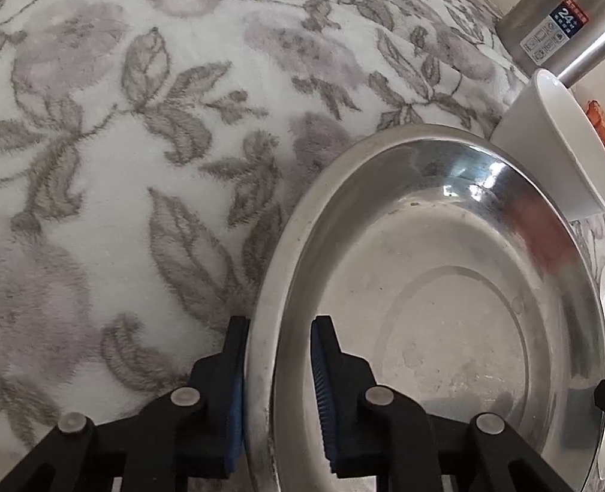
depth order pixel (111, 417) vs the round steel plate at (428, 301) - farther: the round steel plate at (428, 301)
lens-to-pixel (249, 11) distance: 188mm
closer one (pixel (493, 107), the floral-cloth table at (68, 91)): the floral-cloth table at (68, 91)
